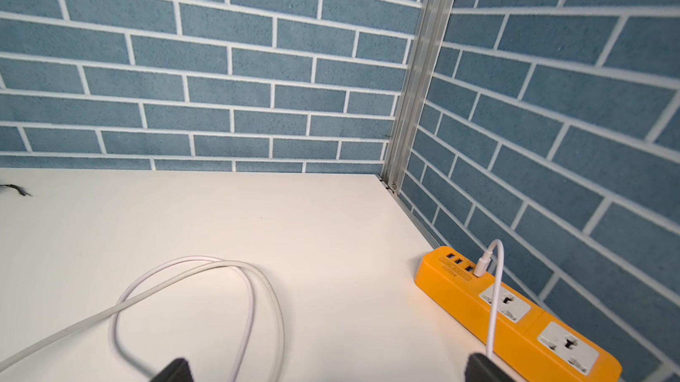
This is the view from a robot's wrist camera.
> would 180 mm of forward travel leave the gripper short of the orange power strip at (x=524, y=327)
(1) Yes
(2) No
(2) No
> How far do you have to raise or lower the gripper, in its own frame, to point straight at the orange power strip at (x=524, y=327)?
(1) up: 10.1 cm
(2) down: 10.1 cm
(2) down: 10.1 cm
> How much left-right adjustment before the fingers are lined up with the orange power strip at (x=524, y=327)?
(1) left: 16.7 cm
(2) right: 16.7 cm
(2) right: 16.7 cm
